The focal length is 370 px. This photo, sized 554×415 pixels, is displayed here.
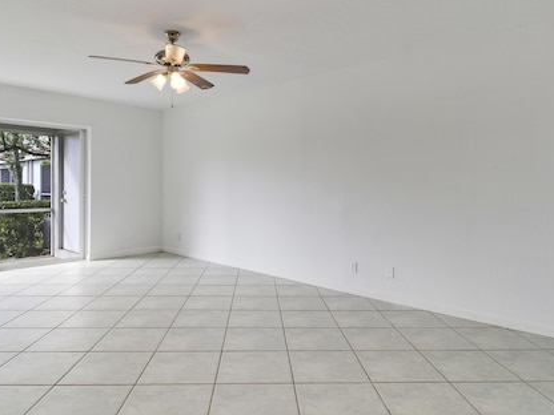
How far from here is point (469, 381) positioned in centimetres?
251

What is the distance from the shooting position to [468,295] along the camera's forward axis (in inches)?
142

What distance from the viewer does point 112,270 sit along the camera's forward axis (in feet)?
17.4

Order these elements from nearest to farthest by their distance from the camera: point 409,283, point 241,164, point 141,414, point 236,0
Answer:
point 141,414 < point 236,0 < point 409,283 < point 241,164

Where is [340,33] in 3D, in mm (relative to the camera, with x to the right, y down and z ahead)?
(574, -1595, 3328)

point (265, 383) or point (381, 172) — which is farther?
point (381, 172)

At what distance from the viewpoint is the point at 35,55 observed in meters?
3.73

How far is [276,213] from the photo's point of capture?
200 inches

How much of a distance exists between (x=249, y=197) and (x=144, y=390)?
11.0 ft

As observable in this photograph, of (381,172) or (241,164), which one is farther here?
(241,164)

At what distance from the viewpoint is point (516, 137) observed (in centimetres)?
329

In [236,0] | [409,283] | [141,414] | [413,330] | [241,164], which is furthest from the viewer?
[241,164]

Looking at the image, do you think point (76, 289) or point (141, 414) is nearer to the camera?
point (141, 414)

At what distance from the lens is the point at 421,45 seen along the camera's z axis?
3.63 m

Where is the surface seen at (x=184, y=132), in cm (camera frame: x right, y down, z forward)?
(-161, -131, 627)

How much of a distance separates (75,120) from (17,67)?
149 centimetres

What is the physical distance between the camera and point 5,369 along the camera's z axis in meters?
2.51

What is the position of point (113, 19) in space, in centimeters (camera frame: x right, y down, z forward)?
(-135, -156, 293)

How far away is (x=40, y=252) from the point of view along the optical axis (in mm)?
5970

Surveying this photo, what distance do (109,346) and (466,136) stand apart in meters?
3.63

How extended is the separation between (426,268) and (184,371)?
2.56 meters

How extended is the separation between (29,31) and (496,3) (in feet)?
12.8

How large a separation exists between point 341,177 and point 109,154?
394cm
